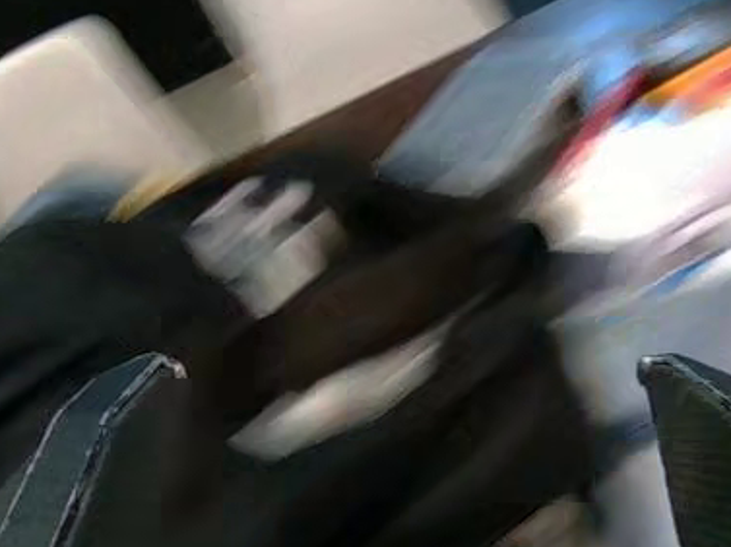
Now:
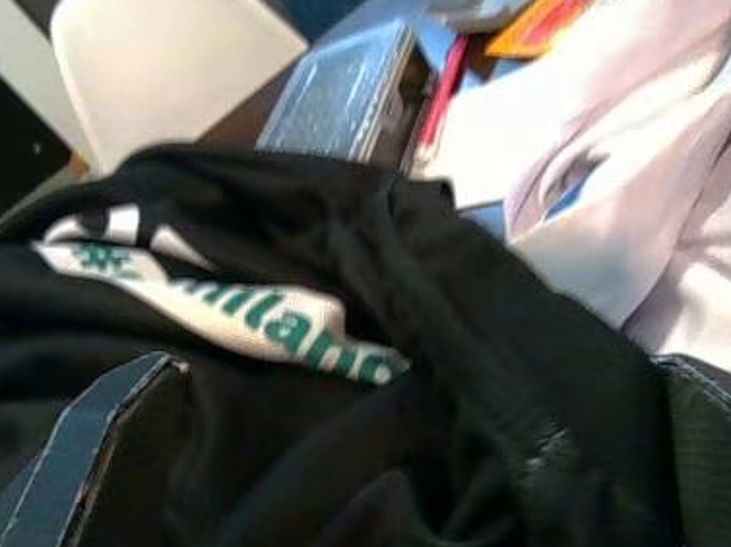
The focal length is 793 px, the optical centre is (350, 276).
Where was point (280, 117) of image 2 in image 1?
[439, 105]
